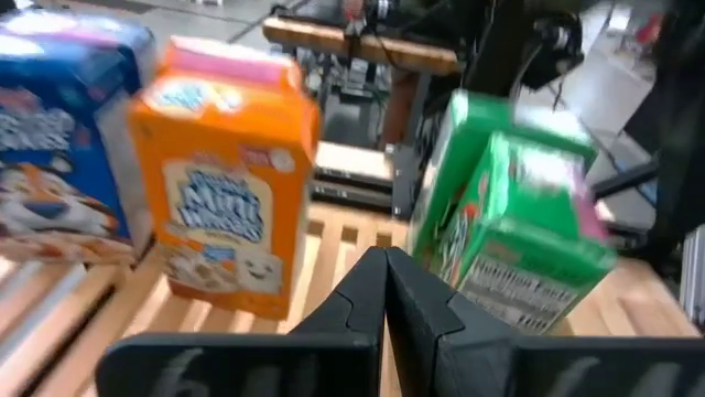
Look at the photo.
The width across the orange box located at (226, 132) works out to 74 mm.
